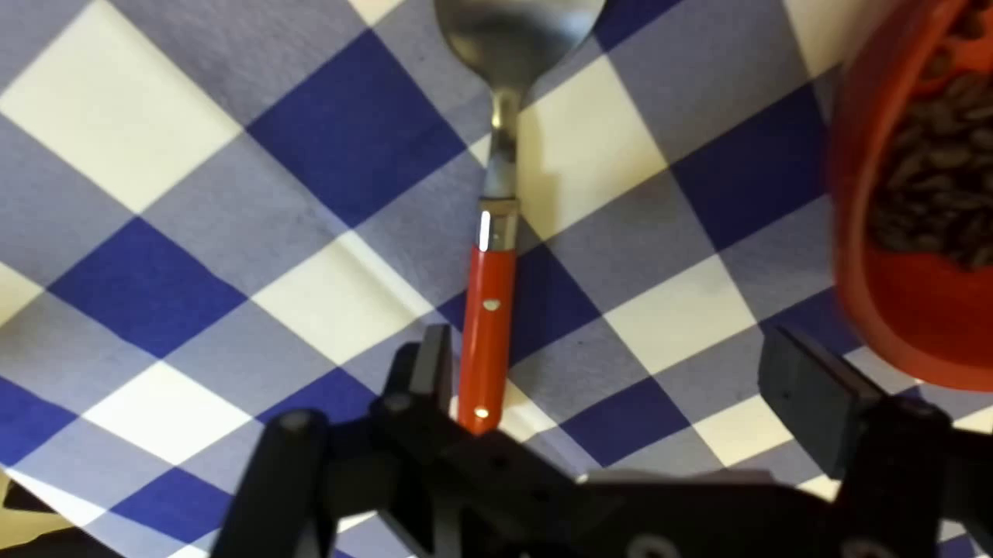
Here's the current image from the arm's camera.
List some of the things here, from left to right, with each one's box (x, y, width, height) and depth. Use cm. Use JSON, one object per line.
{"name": "blue checkered tablecloth", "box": [0, 0, 993, 558], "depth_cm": 17.0}
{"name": "red plastic bowl", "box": [829, 0, 164, 391], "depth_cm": 17.2}
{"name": "coffee bean", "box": [875, 230, 40, 23], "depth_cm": 17.7}
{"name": "coffee bean", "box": [887, 150, 41, 38], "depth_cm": 16.5}
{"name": "coffee bean", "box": [891, 122, 34, 29], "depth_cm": 16.3}
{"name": "coffee bean", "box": [905, 101, 26, 22], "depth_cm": 16.1}
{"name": "coffee bean", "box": [907, 174, 47, 18], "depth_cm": 16.9}
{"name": "coffee bean", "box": [912, 233, 32, 19], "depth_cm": 17.5}
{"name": "coffee bean", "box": [922, 49, 31, 32], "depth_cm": 15.5}
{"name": "coffee bean", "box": [926, 143, 46, 27], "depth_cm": 16.4}
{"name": "coffee bean", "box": [928, 100, 39, 37], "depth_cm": 16.2}
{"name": "coffee bean", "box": [931, 191, 52, 20], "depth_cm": 17.1}
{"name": "coffee bean", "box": [943, 71, 45, 29], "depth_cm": 15.8}

